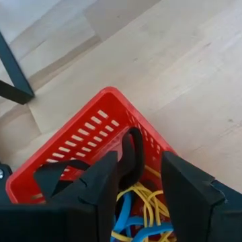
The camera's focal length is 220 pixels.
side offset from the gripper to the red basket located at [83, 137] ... left by 4 cm
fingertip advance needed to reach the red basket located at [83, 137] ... 7 cm
